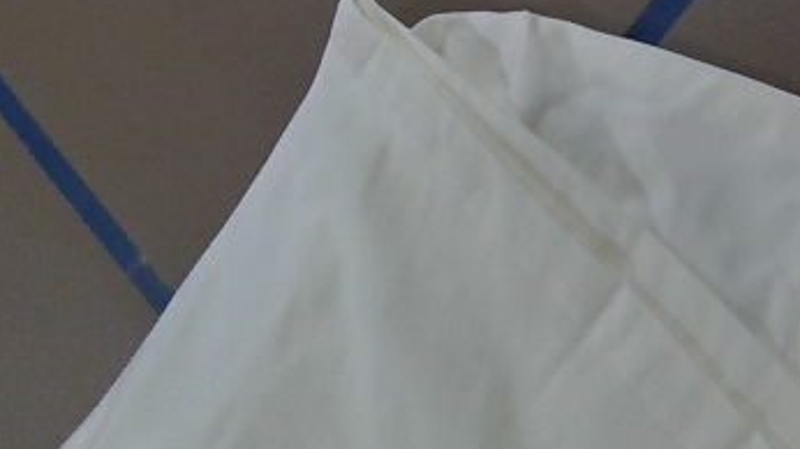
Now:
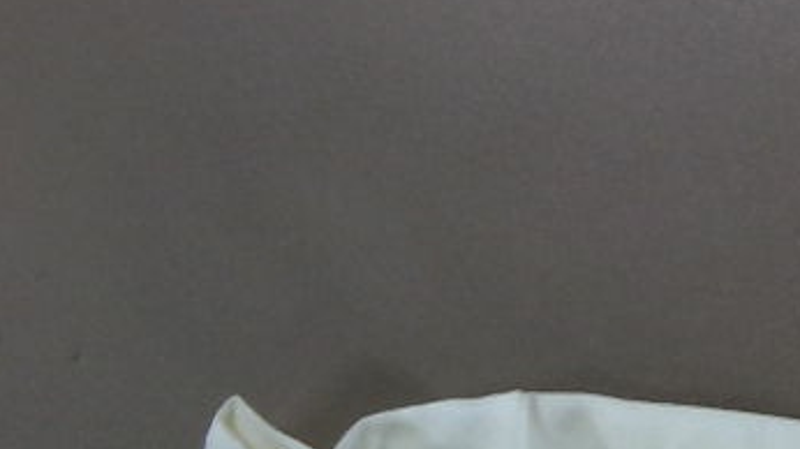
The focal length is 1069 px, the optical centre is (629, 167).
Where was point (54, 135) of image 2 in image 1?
out of view
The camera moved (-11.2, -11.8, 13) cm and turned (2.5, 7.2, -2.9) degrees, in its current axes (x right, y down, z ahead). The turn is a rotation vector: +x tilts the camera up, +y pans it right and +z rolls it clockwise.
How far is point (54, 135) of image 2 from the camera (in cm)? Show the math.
Match in image 1: out of view, so can't triangulate
Depth ≈ 25.0 cm
